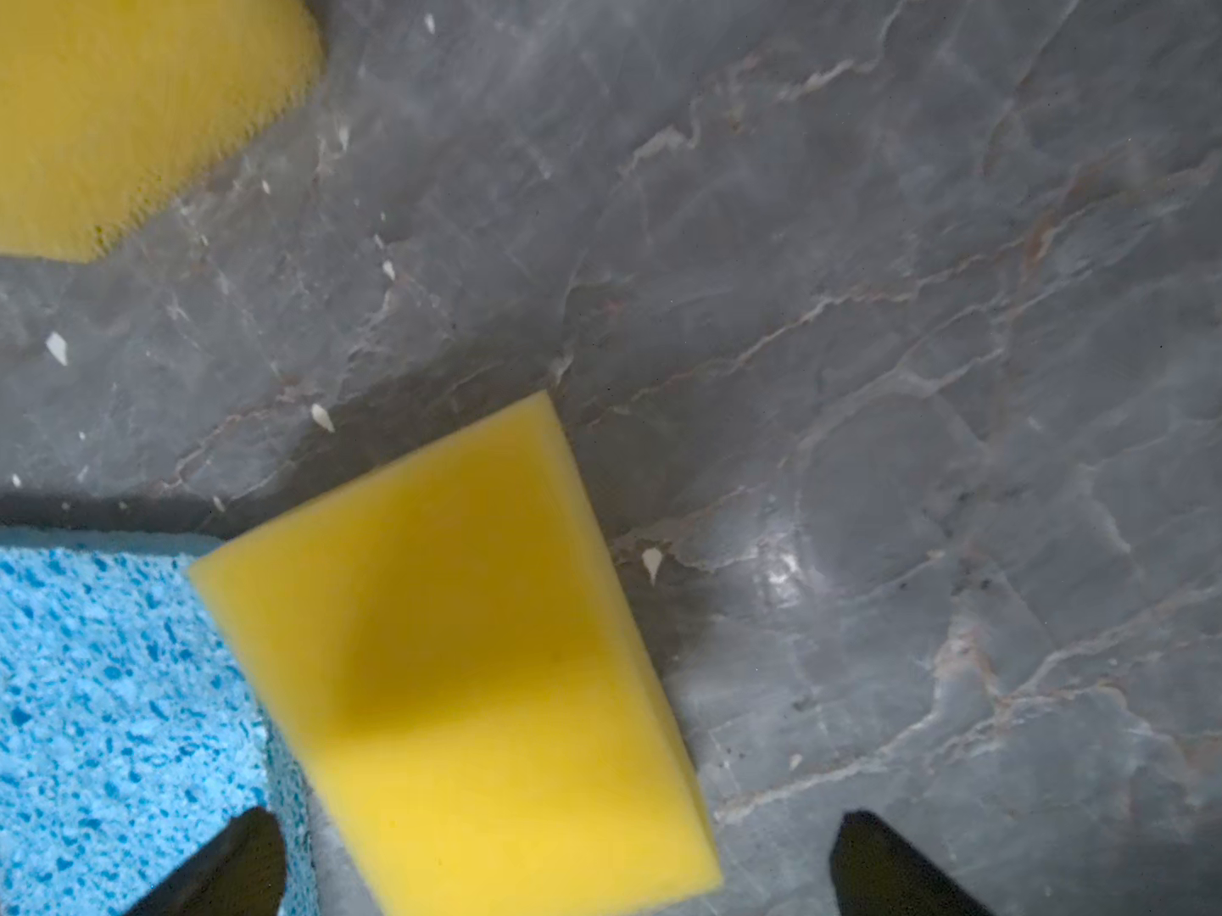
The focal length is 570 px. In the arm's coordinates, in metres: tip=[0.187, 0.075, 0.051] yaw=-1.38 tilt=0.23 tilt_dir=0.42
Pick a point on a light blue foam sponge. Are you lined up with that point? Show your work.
Light blue foam sponge: pixel (82, 689)
Where the gripper would land: (575, 773)
Gap right in the picture ≈ -0.114 m
Gap up in the picture ≈ 0.003 m
Picture right, in the arm's axes = (cos(yaw), sin(yaw)) = (cos(-1.38), sin(-1.38)) = (0.190, -0.982)
Picture up, in the arm's axes = (-sin(yaw), cos(yaw)) = (0.982, 0.190)
Move = gap right × picture right + gap up × picture up = -0.114 × (0.190, -0.982) + 0.003 × (0.982, 0.190) = (-0.019, 0.113) m
Target = tip + move = (0.187, 0.075) + (-0.019, 0.113) = (0.168, 0.188) m
Length of the move = √((-0.019)² + 0.113²) = 0.115 m
Lined up (within 0.02 m)? 0.115 ≥ 0.02, so no
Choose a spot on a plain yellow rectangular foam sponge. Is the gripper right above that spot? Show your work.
Plain yellow rectangular foam sponge: pixel (462, 680)
Where the gripper would land: (575, 773)
Gap right in the picture ≈ -0.021 m
Gap up in the picture ≈ 0.017 m
Picture right, in the arm's axes = (cos(yaw), sin(yaw)) = (cos(-1.38), sin(-1.38)) = (0.190, -0.982)
Picture up, in the arm's axes = (-sin(yaw), cos(yaw)) = (0.982, 0.190)
Move = gap right × picture right + gap up × picture up = -0.021 × (0.190, -0.982) + 0.017 × (0.982, 0.190) = (0.013, 0.024) m
Target = tip + move = (0.187, 0.075) + (0.013, 0.024) = (0.200, 0.099) m
Length of the move = √(0.013² + 0.024²) = 0.027 m
Lined up (within 0.02 m)? 0.027 ≥ 0.02, so no
